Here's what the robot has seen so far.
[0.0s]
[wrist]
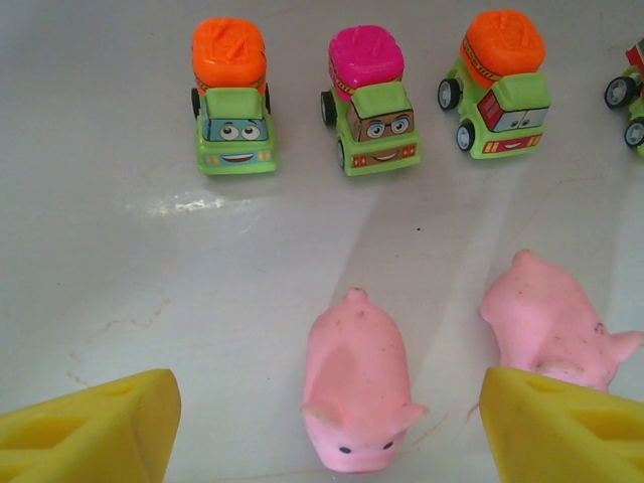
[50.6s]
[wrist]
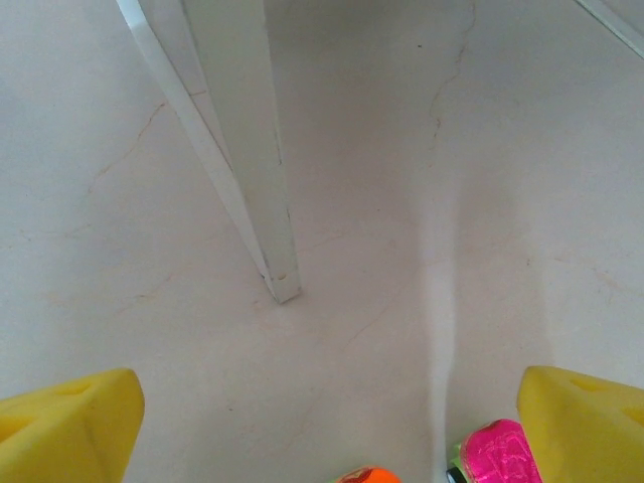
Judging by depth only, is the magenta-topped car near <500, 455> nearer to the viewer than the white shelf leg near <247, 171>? no
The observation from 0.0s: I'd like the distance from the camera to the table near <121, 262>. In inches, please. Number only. 5.4
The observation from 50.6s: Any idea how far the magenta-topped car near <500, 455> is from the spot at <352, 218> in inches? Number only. 4.6
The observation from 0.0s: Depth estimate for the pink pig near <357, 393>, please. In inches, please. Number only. 4.0
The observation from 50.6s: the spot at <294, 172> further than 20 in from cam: no
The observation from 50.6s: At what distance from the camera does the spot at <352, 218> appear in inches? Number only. 7.9
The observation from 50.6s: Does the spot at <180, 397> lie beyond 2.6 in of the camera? yes
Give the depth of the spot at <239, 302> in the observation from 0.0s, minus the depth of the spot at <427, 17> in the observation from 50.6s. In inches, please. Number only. -5.1
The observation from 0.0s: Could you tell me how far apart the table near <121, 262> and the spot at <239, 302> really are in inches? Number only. 1.7
